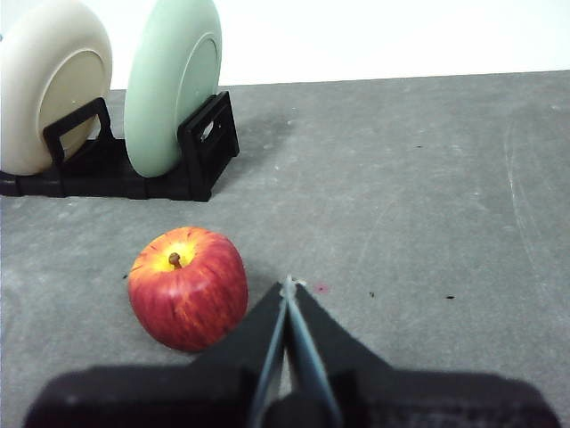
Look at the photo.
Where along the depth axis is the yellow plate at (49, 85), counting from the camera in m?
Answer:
approximately 0.385 meters
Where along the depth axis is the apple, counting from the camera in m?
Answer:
approximately 0.223 meters
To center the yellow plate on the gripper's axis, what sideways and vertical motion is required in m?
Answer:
left: 0.231 meters / up: 0.047 meters
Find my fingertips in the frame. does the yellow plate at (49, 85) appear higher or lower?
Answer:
higher
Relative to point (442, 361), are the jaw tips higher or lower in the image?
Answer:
higher
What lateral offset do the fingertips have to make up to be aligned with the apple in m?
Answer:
left: 0.057 meters
